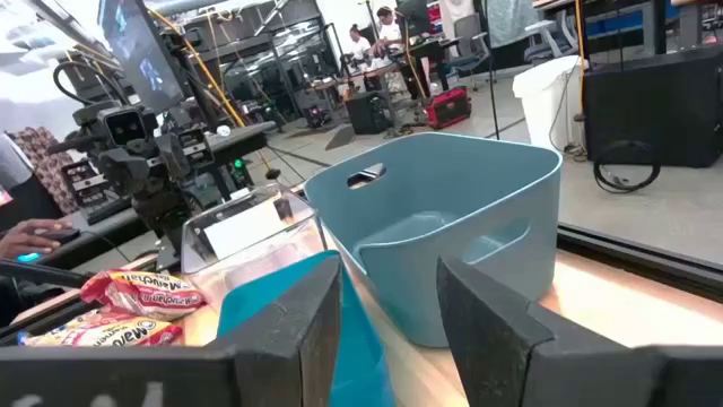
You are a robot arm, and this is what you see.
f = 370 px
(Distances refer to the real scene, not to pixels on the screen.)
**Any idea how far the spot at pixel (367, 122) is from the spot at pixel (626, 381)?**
Approx. 4.558m.

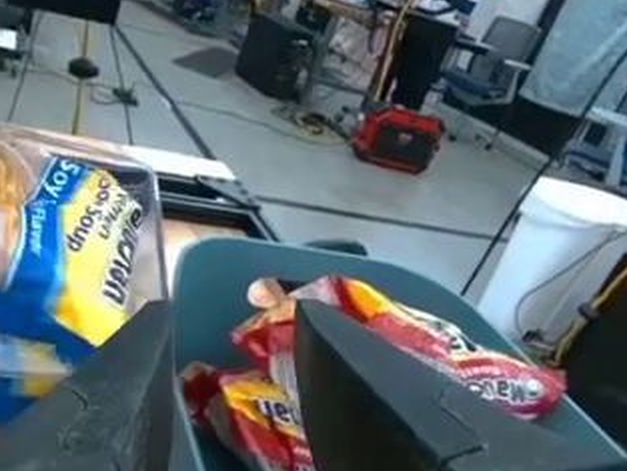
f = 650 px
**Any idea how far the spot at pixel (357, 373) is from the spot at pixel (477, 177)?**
Approx. 4.616m.

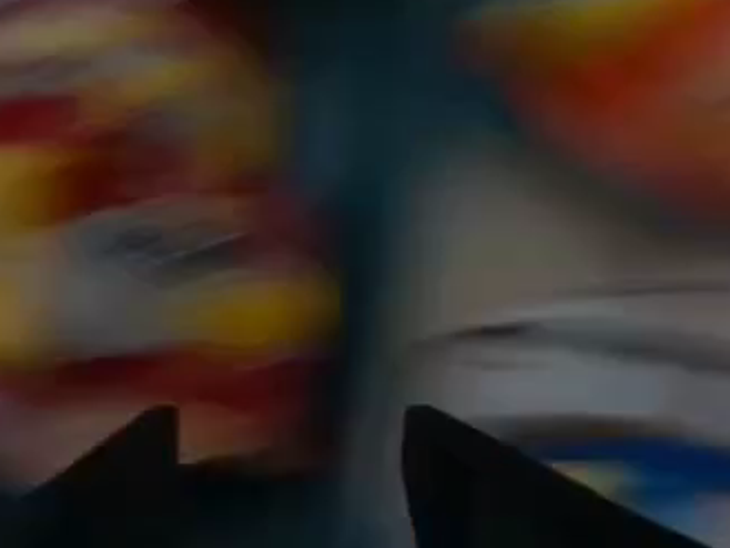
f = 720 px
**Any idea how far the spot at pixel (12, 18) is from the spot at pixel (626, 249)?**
Approx. 0.187m.

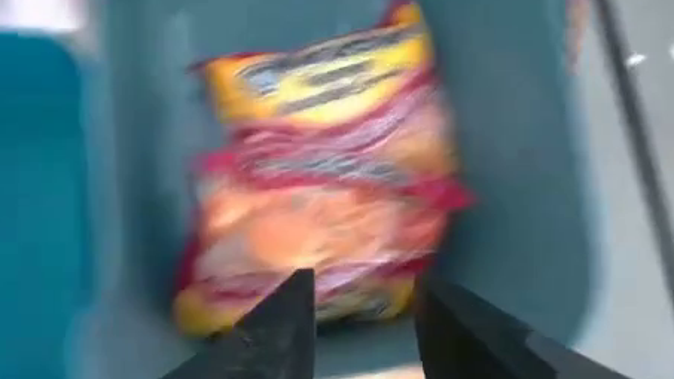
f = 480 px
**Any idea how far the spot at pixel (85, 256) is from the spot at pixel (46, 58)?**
Approx. 0.096m.

